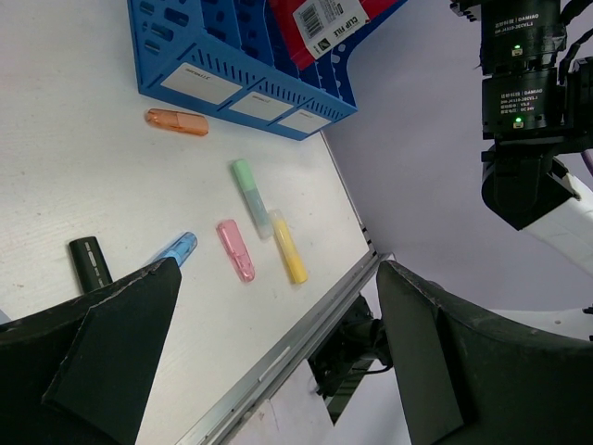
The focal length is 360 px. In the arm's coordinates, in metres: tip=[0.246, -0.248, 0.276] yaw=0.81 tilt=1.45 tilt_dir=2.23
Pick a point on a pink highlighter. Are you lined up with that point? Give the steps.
Pink highlighter: pixel (229, 234)
Going straight down, the gripper lands at: (48, 341)
Error right in the image ≈ 0.163 m
Error up in the image ≈ 0.157 m
Image right, in the arm's axes = (cos(yaw), sin(yaw)) = (cos(0.81), sin(0.81)) = (0.689, 0.724)
Image up, in the arm's axes = (-sin(yaw), cos(yaw)) = (-0.724, 0.689)
Move = error right * image right + error up * image up = 0.163 * (0.689, 0.724) + 0.157 * (-0.724, 0.689) = (-0.001, 0.226) m
Goal = tip + move = (0.246, -0.248) + (-0.001, 0.226) = (0.245, -0.022) m
Length of the move = sqrt((-0.001)^2 + 0.226^2) = 0.226 m
Lined up (within 0.02 m)? 0.226 >= 0.02, so no
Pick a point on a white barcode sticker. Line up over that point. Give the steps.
White barcode sticker: pixel (190, 81)
Going straight down, the gripper lands at: (48, 341)
Error right in the image ≈ 0.043 m
Error up in the image ≈ 0.295 m
Image right, in the arm's axes = (cos(yaw), sin(yaw)) = (cos(0.81), sin(0.81)) = (0.689, 0.724)
Image up, in the arm's axes = (-sin(yaw), cos(yaw)) = (-0.724, 0.689)
Move = error right * image right + error up * image up = 0.043 * (0.689, 0.724) + 0.295 * (-0.724, 0.689) = (-0.184, 0.234) m
Goal = tip + move = (0.246, -0.248) + (-0.184, 0.234) = (0.062, -0.014) m
Length of the move = sqrt((-0.184)^2 + 0.234^2) = 0.298 m
Lined up before moving (within 0.02 m)? 0.298 >= 0.02, so no
